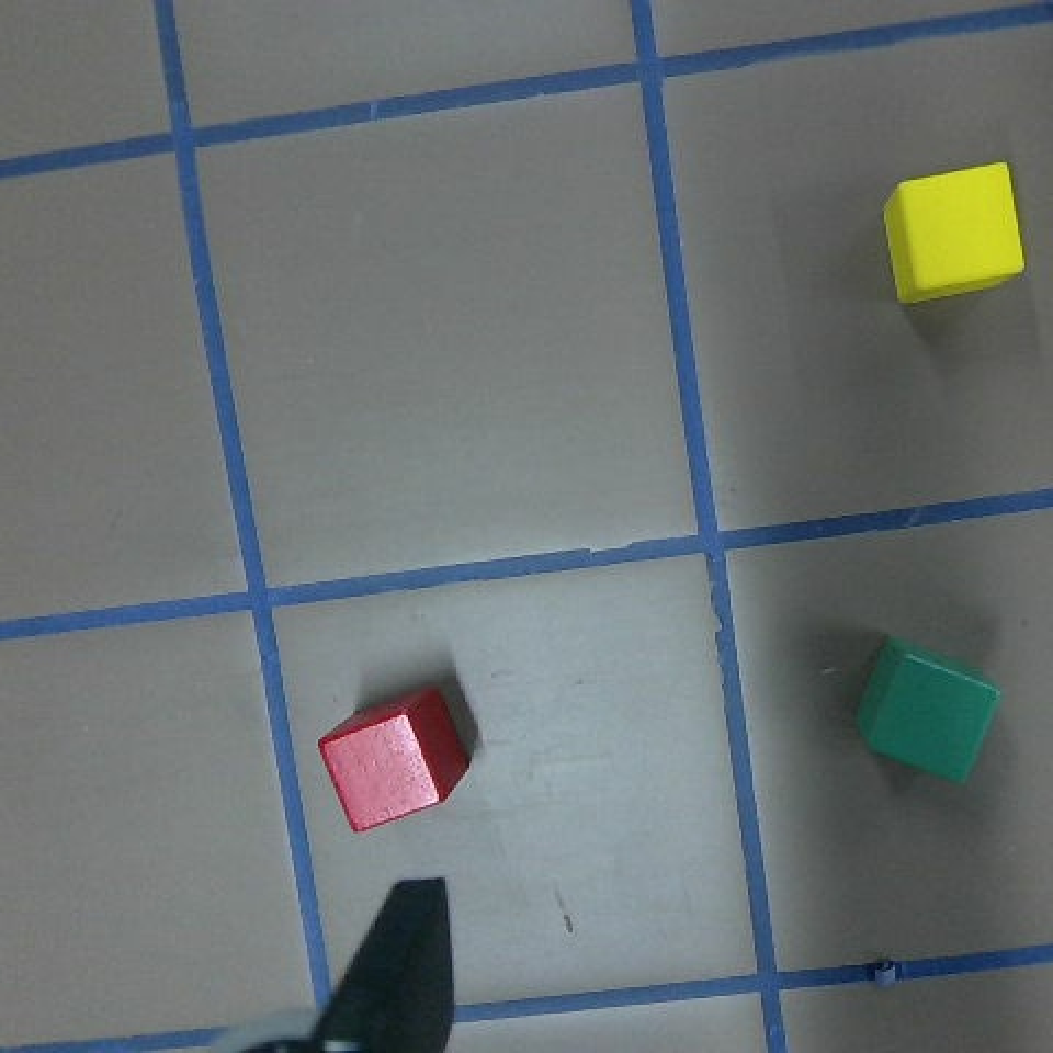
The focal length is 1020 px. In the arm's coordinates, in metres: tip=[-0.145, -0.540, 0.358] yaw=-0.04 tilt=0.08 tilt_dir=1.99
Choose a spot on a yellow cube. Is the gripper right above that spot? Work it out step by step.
Yellow cube: pixel (953, 220)
Spot straight below the gripper: (727, 610)
Offset right in the image ≈ 0.102 m
Offset up in the image ≈ 0.180 m
Image right, in the arm's axes = (cos(yaw), sin(yaw)) = (cos(-0.04), sin(-0.04)) = (0.999, -0.040)
Image up, in the arm's axes = (-sin(yaw), cos(yaw)) = (0.040, 0.999)
Move = offset right × image right + offset up × image up = 0.102 × (0.999, -0.040) + 0.180 × (0.040, 0.999) = (0.109, 0.176) m
New position = tip + move = (-0.145, -0.540) + (0.109, 0.176) = (-0.036, -0.364) m
Length of the move = √(0.109² + 0.176²) = 0.207 m
Lined up (within 0.02 m)? 0.207 ≥ 0.02, so no
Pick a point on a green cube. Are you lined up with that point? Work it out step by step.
Green cube: pixel (926, 711)
Spot straight below the gripper: (727, 610)
Offset right in the image ≈ 0.091 m
Offset up in the image ≈ -0.042 m
Image right, in the arm's axes = (cos(yaw), sin(yaw)) = (cos(-0.04), sin(-0.04)) = (0.999, -0.040)
Image up, in the arm's axes = (-sin(yaw), cos(yaw)) = (0.040, 0.999)
Move = offset right × image right + offset up × image up = 0.091 × (0.999, -0.040) + (-0.042) × (0.040, 0.999) = (0.089, -0.046) m
New position = tip + move = (-0.145, -0.540) + (0.089, -0.046) = (-0.056, -0.586) m
Length of the move = √(0.089² + (-0.046)²) = 0.100 m
Lined up (within 0.02 m)? 0.100 ≥ 0.02, so no
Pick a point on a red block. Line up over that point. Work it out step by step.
Red block: pixel (395, 757)
Spot straight below the gripper: (727, 610)
Offset right in the image ≈ -0.160 m
Offset up in the image ≈ -0.063 m
Image right, in the arm's axes = (cos(yaw), sin(yaw)) = (cos(-0.04), sin(-0.04)) = (0.999, -0.040)
Image up, in the arm's axes = (-sin(yaw), cos(yaw)) = (0.040, 0.999)
Move = offset right × image right + offset up × image up = -0.160 × (0.999, -0.040) + (-0.063) × (0.040, 0.999) = (-0.162, -0.057) m
New position = tip + move = (-0.145, -0.540) + (-0.162, -0.057) = (-0.307, -0.597) m
Length of the move = √((-0.162)² + (-0.057)²) = 0.172 m
Already lined up (within 0.02 m)? 0.172 ≥ 0.02, so no
